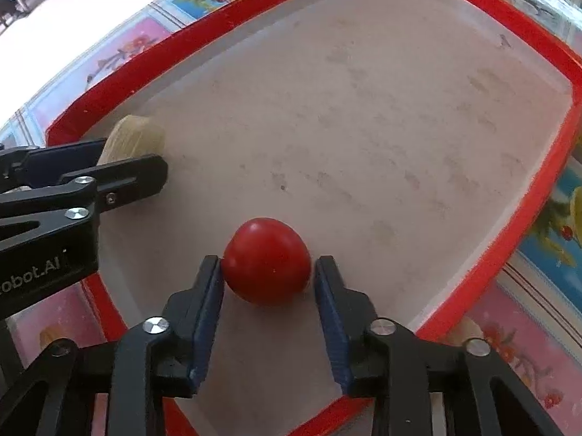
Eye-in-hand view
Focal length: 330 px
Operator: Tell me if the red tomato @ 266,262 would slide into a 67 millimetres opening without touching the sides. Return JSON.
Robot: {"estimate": true}
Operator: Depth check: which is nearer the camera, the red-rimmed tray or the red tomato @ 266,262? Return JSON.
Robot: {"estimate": "red tomato"}
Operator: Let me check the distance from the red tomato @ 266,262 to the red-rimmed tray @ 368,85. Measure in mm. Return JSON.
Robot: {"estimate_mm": 116}
